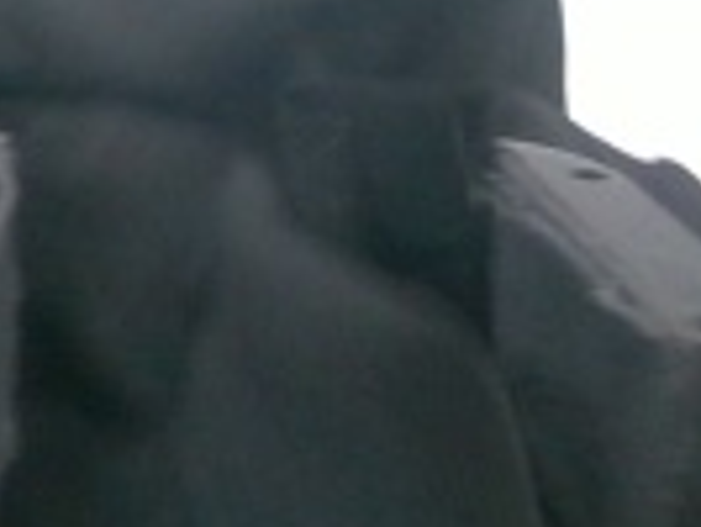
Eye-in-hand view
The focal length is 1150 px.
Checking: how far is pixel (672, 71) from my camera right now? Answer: Looks like 0.222 m.
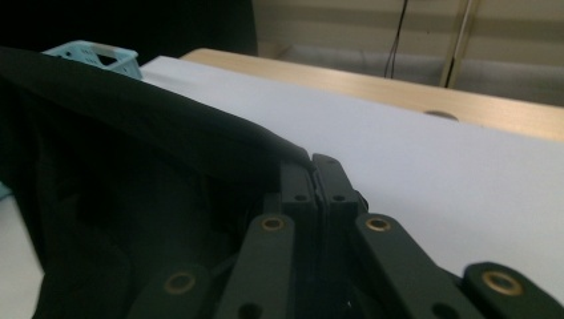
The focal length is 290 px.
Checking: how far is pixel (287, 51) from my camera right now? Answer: Looks like 1.659 m.
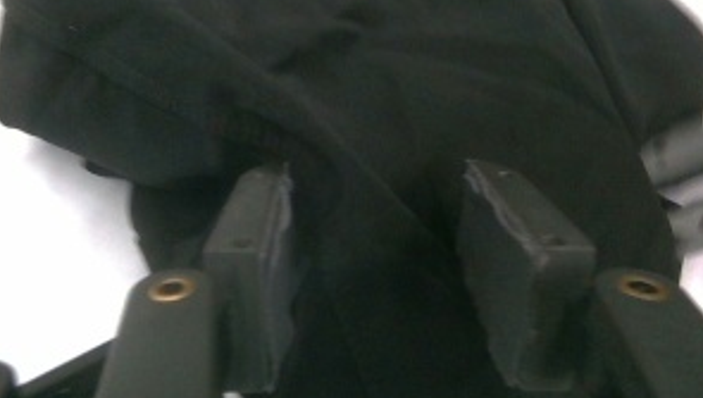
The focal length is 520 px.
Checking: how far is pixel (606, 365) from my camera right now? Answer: Looks like 0.064 m.
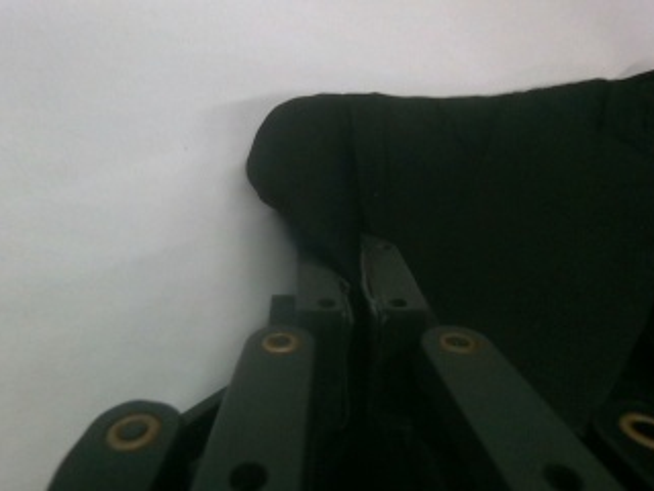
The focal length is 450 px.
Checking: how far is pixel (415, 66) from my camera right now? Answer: Looks like 0.165 m.
